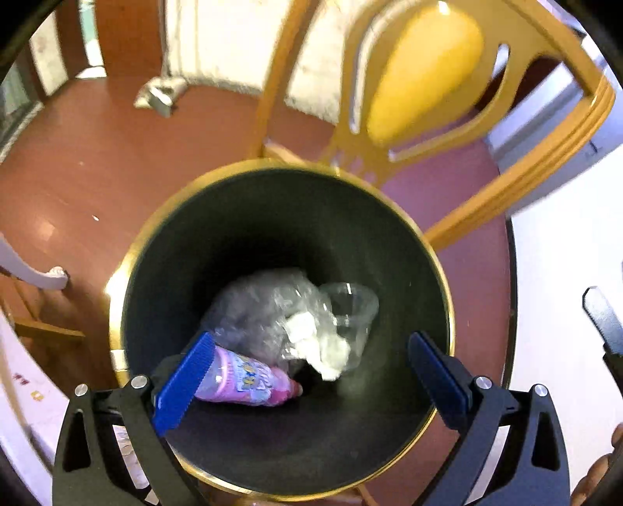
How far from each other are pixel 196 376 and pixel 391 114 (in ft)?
1.226

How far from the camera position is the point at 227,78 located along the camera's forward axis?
1.019 metres

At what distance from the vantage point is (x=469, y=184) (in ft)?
4.404

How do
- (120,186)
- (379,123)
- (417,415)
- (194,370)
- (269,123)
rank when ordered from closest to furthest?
(194,370)
(417,415)
(379,123)
(269,123)
(120,186)

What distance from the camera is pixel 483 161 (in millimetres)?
1555

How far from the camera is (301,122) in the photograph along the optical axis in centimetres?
112.2

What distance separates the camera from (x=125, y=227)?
75.1 centimetres

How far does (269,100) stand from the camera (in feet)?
1.160

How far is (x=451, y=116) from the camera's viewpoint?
24.2 centimetres

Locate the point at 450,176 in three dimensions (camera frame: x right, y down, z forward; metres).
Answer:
(0.907, -0.563, 1.297)

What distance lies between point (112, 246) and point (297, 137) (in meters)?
0.991

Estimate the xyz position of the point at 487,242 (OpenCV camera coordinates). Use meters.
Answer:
(1.114, -0.127, 1.213)

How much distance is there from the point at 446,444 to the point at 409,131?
4.143 ft

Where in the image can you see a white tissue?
(327, 354)

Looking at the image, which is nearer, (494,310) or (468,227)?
(468,227)

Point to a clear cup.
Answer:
(354, 311)

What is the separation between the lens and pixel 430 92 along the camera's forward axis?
23.3 cm

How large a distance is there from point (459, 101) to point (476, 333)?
1.178 metres

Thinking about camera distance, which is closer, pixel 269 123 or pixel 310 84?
pixel 269 123

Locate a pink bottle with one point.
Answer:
(249, 382)
